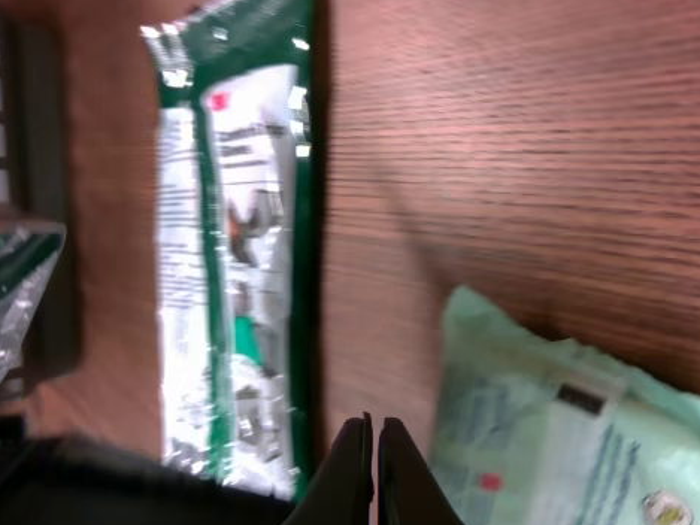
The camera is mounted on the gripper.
Prompt: Of the two, point (624, 481) and point (315, 355), which one is farther back?
Response: point (315, 355)

Prompt: What's farther from the viewpoint: point (444, 26) or point (618, 193)?
Response: point (444, 26)

Prompt: Distance between point (618, 193) and point (576, 30) please
I need it in cm. Leave out the unit.
Response: 4.7

Prompt: Camera distance of point (627, 489), in cm? Leave out the unit.
Response: 11.4

Prompt: Is point (6, 449) at less than 17cm from the camera?
Response: yes

